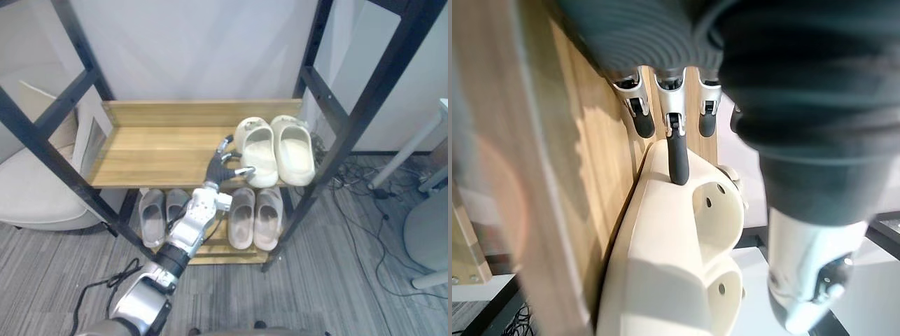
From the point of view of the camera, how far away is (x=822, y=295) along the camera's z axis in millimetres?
61

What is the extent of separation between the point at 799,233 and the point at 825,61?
3.9 centimetres

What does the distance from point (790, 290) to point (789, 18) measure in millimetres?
69

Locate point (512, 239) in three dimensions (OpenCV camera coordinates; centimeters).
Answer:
(-3.6, 1.4, 4.5)

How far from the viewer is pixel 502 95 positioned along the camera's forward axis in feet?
0.090

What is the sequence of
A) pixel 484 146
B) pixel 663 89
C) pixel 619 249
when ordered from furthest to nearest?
pixel 663 89 → pixel 619 249 → pixel 484 146

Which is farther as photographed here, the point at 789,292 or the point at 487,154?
the point at 789,292

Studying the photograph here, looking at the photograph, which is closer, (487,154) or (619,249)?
(487,154)

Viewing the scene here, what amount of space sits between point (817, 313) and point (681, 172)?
3.01 inches

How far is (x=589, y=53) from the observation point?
0.167ft

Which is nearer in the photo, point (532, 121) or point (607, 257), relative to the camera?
point (532, 121)

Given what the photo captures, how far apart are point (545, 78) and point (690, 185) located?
94mm

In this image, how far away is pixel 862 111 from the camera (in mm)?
39

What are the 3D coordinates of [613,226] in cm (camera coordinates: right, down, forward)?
(-2.3, 1.8, 7.1)

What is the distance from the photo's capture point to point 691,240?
10.2 centimetres

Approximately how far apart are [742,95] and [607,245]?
53mm

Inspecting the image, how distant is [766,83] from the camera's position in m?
0.040

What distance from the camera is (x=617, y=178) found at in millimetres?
112

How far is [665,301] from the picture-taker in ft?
0.169

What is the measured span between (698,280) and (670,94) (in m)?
0.083

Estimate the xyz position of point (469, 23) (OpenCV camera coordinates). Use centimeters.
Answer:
(-3.7, -2.6, 3.5)

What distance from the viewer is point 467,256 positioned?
285mm

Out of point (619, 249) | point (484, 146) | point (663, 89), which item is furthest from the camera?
point (663, 89)
